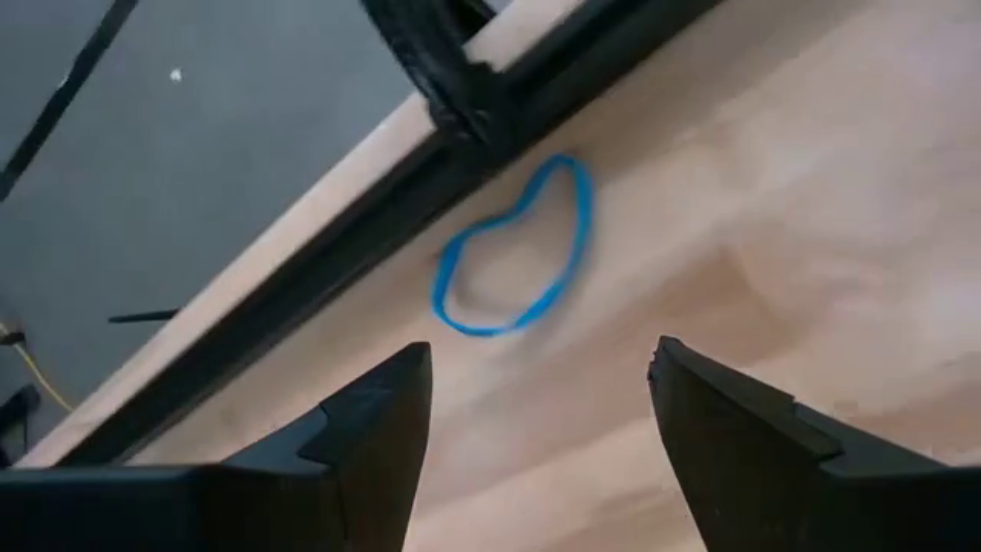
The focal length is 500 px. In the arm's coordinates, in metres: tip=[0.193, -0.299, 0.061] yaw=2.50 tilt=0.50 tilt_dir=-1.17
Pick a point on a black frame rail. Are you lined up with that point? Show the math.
Black frame rail: at (610, 32)
Where the gripper would land: (619, 308)
Error right in the picture: about -0.002 m
Error up in the picture: about 0.088 m
Picture right, in the arm's axes = (cos(yaw), sin(yaw)) = (cos(2.50), sin(2.50)) = (-0.801, 0.598)
Picture up, in the arm's axes = (-sin(yaw), cos(yaw)) = (-0.598, -0.801)
Move = error right * picture right + error up * picture up = -0.002 * (-0.801, 0.598) + 0.088 * (-0.598, -0.801) = (-0.051, -0.072) m
Target = tip + move = (0.193, -0.299) + (-0.051, -0.072) = (0.142, -0.371) m
Distance to move = sqrt((-0.051)^2 + (-0.072)^2) = 0.088 m
Lined up (within 0.02 m)? 0.088 >= 0.02, so no
